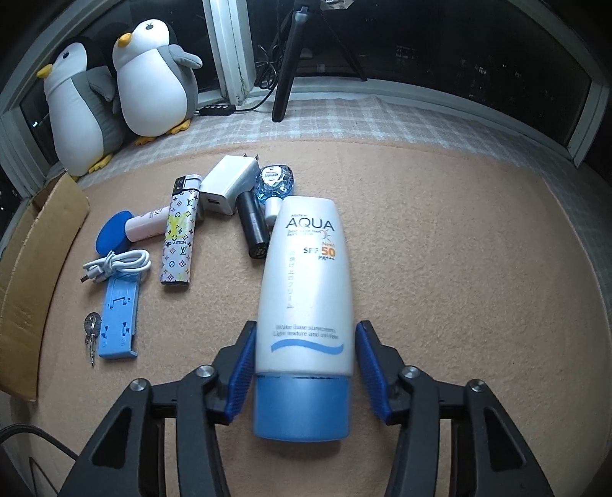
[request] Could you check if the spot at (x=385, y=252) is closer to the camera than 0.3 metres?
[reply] yes
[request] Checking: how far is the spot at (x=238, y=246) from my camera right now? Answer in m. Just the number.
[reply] 0.161
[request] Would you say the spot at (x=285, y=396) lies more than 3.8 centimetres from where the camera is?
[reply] yes
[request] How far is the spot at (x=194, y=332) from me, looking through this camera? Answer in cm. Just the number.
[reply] 13.0
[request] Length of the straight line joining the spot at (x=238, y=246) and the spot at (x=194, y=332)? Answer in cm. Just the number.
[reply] 6.6
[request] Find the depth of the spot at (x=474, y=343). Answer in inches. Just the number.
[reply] 4.6
